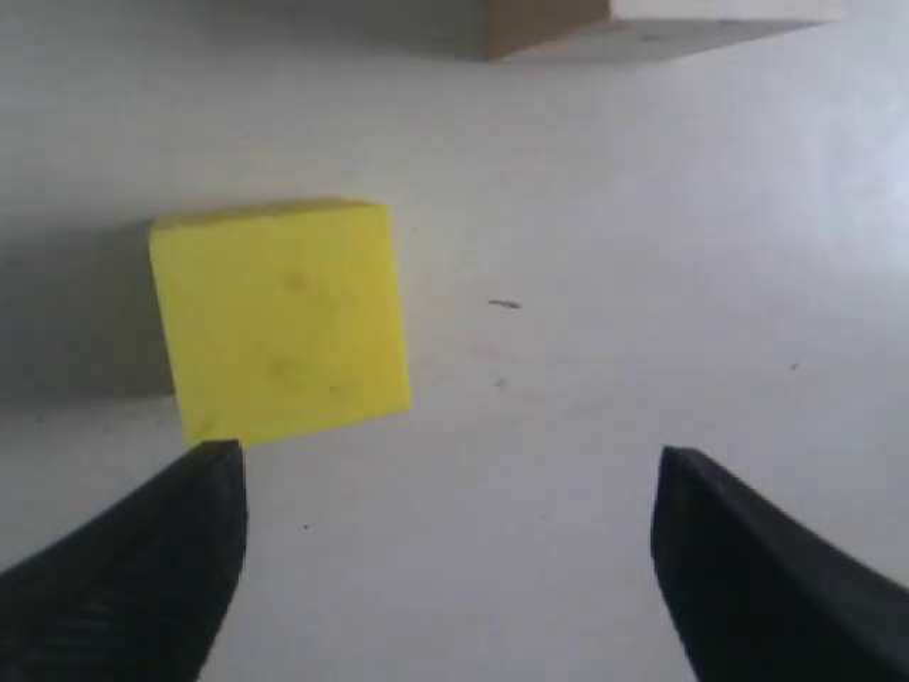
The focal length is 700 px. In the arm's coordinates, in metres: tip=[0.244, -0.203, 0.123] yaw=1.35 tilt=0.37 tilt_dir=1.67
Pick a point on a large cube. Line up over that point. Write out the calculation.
Large cube: pixel (279, 299)
Spot straight below the gripper: (359, 363)
Offset right in the picture: about -0.020 m
Offset up in the picture: about 0.019 m
Picture right, in the arm's axes = (cos(yaw), sin(yaw)) = (cos(1.35), sin(1.35)) = (0.219, 0.976)
Picture up, in the arm's axes = (-sin(yaw), cos(yaw)) = (-0.976, 0.219)
Move = offset right * picture right + offset up * picture up = -0.020 * (0.219, 0.976) + 0.019 * (-0.976, 0.219) = (-0.023, -0.015) m
Goal = tip + move = (0.244, -0.203) + (-0.023, -0.015) = (0.221, -0.218) m
Distance to move = sqrt((-0.023)^2 + (-0.015)^2) = 0.027 m
Lined up before the move (within 0.02 m)? 0.027 >= 0.02, so no
